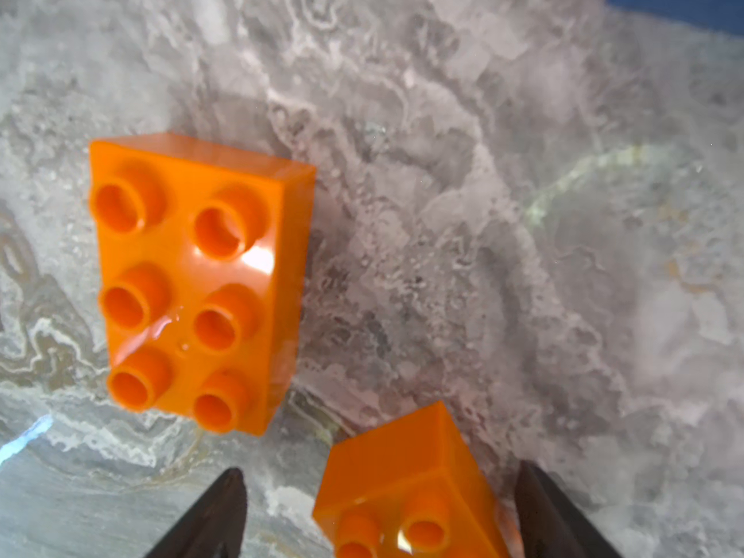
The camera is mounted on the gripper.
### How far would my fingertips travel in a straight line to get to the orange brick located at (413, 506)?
It measures 23 mm.

